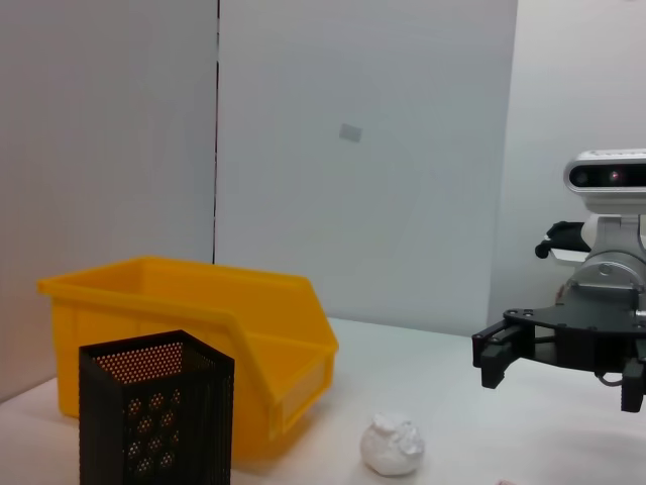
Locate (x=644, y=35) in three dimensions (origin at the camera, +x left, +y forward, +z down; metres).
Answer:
(-1.245, 2.351, -0.796)

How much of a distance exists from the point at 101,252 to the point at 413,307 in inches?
16.40

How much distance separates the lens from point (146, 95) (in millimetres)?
717

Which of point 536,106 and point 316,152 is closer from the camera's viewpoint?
point 316,152

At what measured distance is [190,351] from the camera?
1.358ft

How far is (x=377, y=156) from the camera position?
82.8 centimetres

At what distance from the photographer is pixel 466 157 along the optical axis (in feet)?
2.63

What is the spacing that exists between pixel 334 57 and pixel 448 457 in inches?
21.28

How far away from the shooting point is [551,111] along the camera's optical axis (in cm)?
248.8

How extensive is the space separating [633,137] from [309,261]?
2.05m

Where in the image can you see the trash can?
[203, 334]

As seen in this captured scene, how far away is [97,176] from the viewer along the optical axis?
0.65m

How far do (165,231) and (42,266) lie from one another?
0.21 meters

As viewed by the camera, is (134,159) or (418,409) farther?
(134,159)

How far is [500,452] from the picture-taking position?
0.51m

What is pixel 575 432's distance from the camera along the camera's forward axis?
1.800 ft

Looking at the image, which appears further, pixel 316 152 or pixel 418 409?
pixel 316 152

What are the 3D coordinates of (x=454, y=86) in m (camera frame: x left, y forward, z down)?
(-0.177, 0.790, -0.203)
